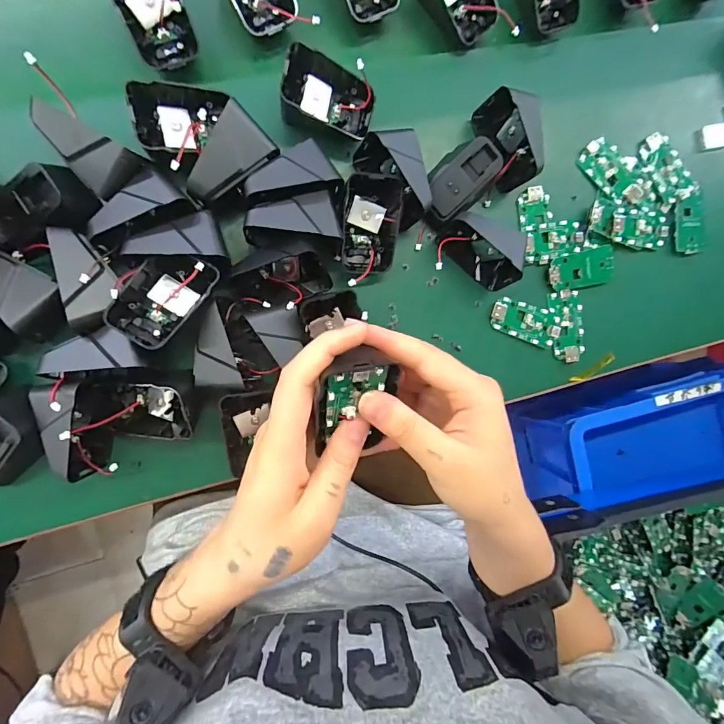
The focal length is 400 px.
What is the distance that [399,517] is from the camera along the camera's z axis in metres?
0.391

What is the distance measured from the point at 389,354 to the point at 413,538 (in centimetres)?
25.0

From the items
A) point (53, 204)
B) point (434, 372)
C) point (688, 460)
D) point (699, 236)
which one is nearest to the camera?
point (434, 372)

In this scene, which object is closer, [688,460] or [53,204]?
[53,204]

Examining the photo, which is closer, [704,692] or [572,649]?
[572,649]

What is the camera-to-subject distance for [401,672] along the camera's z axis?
229mm

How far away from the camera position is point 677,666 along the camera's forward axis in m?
0.445

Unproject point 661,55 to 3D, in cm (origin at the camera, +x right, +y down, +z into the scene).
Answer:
(27.6, -28.2, 36.6)

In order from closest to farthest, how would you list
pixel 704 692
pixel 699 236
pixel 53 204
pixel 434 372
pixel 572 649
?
1. pixel 434 372
2. pixel 53 204
3. pixel 572 649
4. pixel 699 236
5. pixel 704 692

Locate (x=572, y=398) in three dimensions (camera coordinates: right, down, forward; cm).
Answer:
(33.6, 5.8, 63.5)

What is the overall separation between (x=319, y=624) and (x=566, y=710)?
6.01 inches

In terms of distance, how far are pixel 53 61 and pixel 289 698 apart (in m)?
0.454

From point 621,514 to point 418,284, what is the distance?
328 mm

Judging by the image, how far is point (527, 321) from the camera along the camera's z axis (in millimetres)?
349

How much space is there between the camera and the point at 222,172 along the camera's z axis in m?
0.265

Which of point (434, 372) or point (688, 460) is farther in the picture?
point (688, 460)

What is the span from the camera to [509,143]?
12.80 inches

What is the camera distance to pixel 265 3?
298 mm

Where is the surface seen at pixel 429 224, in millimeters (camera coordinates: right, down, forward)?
(56, -115, 331)

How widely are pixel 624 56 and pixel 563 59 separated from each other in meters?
0.059

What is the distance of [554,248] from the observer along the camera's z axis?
0.347 meters

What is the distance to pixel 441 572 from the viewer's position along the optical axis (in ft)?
1.192

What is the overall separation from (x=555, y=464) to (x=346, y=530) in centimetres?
35.4
